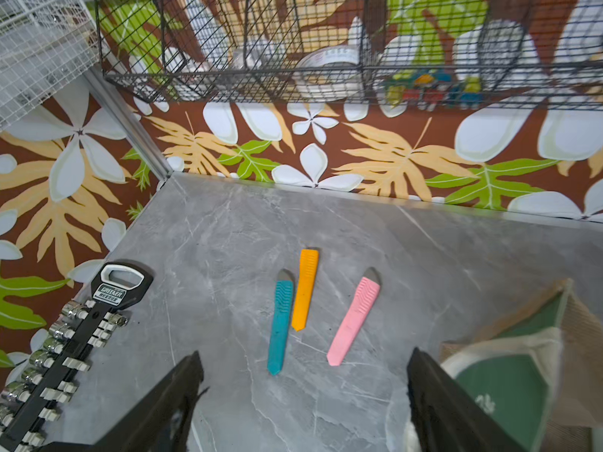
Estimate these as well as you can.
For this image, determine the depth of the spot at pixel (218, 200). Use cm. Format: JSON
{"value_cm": 63.3}

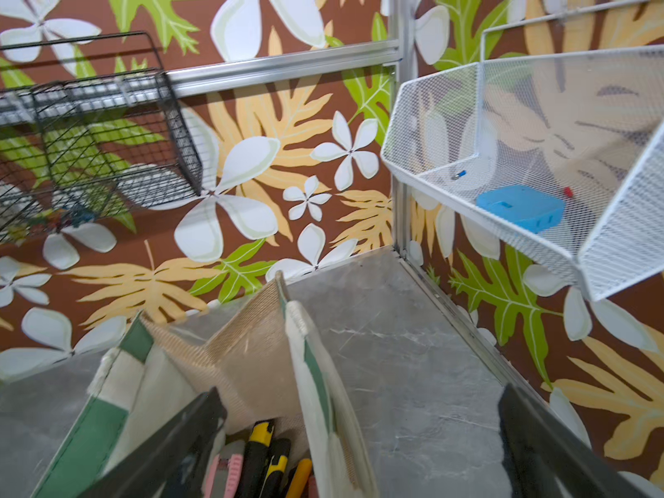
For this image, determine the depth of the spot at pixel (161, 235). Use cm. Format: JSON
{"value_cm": 53.7}

